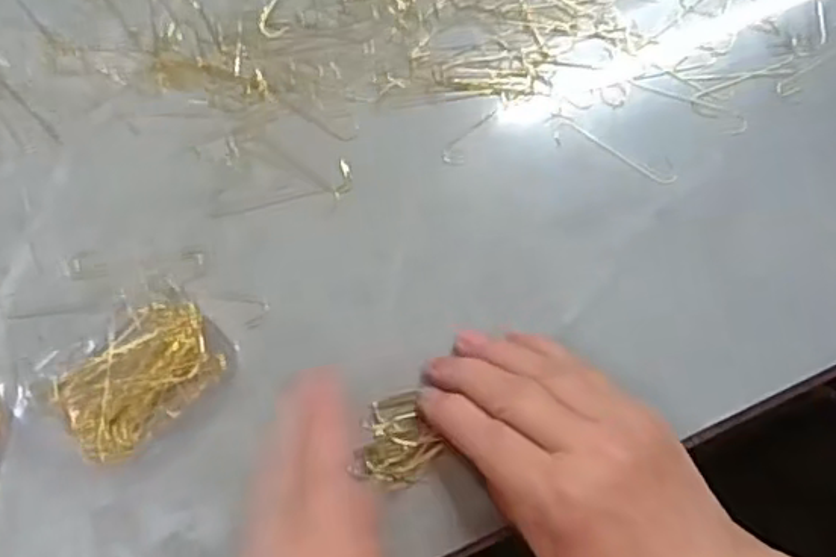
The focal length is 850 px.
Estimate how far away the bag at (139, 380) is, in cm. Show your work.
Opposite edges: (71, 436), (210, 322)
True size ≈ 7.8 cm
Apparent size = √((210 − 71)² + (436 − 322)²) = 180 px
Depth = focal length × true size ÷ apparent size = 850 × 7.8 ÷ 180 = 36.8 cm
